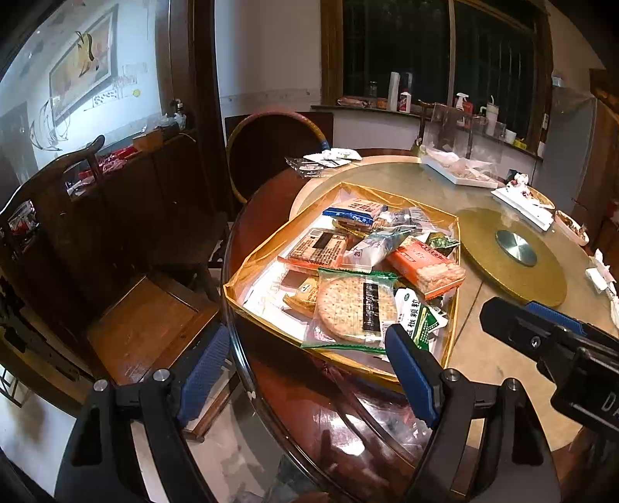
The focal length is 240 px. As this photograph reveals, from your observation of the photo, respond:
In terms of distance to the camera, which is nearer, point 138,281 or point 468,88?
point 138,281

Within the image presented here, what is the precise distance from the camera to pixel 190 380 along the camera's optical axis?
70mm

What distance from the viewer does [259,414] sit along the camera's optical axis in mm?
216

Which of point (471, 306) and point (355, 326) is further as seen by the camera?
point (471, 306)

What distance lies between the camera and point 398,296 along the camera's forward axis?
231 millimetres

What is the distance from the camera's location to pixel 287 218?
1.570ft

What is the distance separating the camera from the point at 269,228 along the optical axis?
0.454 meters

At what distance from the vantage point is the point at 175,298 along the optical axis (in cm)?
64.9

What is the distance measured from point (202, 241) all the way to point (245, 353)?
88.9 cm

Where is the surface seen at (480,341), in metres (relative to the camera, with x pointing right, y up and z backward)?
(0.240, -0.109, -0.252)

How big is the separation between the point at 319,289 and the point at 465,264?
0.315m

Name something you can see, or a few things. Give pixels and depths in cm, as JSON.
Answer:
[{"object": "round cracker pack", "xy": [353, 309], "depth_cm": 20.2}, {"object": "brown-labelled pack", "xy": [319, 247], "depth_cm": 28.4}, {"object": "blue-ended biscuit pack", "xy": [353, 213], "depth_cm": 30.5}, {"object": "orange wafer pack", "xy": [425, 264], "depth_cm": 23.9}, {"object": "green-and-white sachet", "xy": [415, 315], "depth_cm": 20.7}, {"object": "wooden chair", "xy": [143, 328], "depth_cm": 56.0}]

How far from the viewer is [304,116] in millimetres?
1420

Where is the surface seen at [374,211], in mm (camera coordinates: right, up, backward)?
(93, 69, -315)

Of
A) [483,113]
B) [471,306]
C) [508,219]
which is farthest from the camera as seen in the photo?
[483,113]

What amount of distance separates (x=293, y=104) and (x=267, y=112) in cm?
19.2

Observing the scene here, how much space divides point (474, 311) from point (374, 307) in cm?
21.3

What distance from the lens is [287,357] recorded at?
0.848ft
